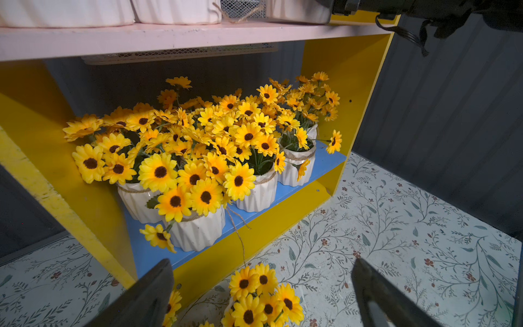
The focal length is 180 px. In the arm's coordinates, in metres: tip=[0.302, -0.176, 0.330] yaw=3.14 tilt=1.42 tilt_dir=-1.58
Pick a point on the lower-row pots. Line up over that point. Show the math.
Lower-row pots: at (198, 229)
Where the gripper would land: below the image
Gap right in the image ≈ -0.082 m
Gap up in the image ≈ 0.107 m
Image right, in the arm's axes = (cos(yaw), sin(yaw)) = (cos(3.14), sin(3.14)) = (-1.000, 0.002)
Image up, in the arm's axes = (-sin(yaw), cos(yaw)) = (-0.002, -1.000)
Move = gap right * image right + gap up * image up = -0.082 * (-1.000, 0.002) + 0.107 * (-0.002, -1.000) = (0.082, -0.107) m
Target = tip + move = (0.302, -0.176) + (0.082, -0.107) = (0.384, -0.283) m
Length of the move = sqrt(0.082^2 + (-0.107)^2) = 0.135 m
Lined up already (within 0.02 m)? 0.135 >= 0.02, so no
